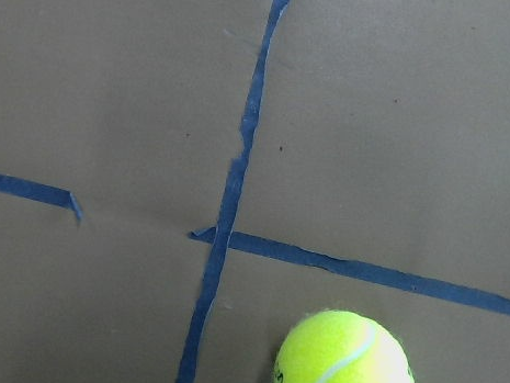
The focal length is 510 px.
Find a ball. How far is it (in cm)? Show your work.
Position in the image: (341, 367)
Edge pixels: (274, 365), (408, 365)
Span in the image = 408 - 274 = 134 px
Real span ≈ 6.4 cm
Distance = focal length × real span / span in the image = 510 × 6.4 / 134 = 24.4 cm
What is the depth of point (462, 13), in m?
0.310
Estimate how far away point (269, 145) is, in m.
0.299
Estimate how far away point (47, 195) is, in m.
0.295
